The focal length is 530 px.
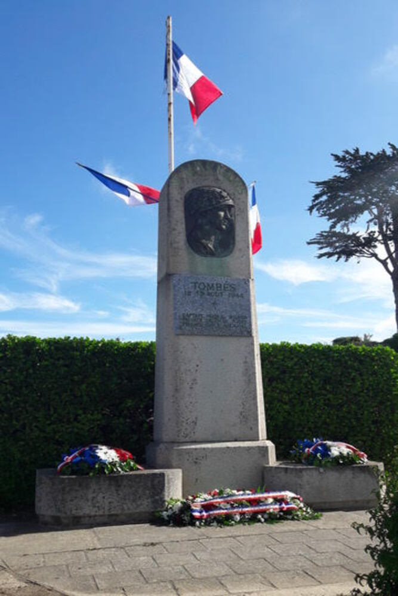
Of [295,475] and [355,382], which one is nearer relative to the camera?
[295,475]

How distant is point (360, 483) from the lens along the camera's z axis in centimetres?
624

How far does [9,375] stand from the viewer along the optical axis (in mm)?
6770

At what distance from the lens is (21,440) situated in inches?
265

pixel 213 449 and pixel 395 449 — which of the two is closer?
pixel 213 449

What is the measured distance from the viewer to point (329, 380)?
26.9 feet

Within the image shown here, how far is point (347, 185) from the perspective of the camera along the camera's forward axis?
28.0m

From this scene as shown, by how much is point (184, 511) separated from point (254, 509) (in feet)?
2.40

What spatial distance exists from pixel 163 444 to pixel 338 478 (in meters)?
2.10

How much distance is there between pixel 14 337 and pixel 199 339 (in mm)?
2456

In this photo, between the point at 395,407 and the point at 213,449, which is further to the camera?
the point at 395,407

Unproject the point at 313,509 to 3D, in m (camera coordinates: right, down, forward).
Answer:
(1.33, 2.46, 6.11)

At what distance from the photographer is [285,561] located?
4078 millimetres

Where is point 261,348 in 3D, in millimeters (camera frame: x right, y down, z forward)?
(951, 765, 7977)

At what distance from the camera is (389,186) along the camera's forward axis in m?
27.8

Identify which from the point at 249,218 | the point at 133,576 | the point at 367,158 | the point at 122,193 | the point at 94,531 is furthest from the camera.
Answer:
the point at 367,158

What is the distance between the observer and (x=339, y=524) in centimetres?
536

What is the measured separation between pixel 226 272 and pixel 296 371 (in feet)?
6.74

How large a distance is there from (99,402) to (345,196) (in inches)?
935

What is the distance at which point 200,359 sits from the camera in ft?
21.8

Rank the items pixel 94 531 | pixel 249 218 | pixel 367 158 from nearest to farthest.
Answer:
1. pixel 94 531
2. pixel 249 218
3. pixel 367 158

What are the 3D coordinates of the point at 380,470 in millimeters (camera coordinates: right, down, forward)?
(2147, 2038, 6199)

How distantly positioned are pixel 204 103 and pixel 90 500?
24.8ft
